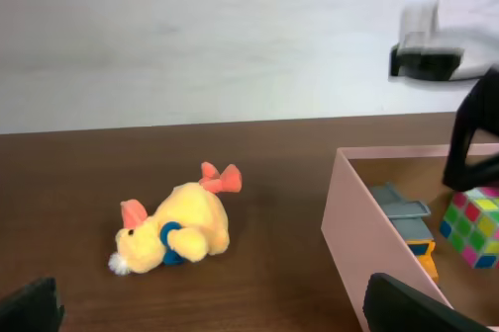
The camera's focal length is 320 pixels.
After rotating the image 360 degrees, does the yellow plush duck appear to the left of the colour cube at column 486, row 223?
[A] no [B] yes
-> B
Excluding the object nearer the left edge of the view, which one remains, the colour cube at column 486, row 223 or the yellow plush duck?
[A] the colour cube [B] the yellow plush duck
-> A
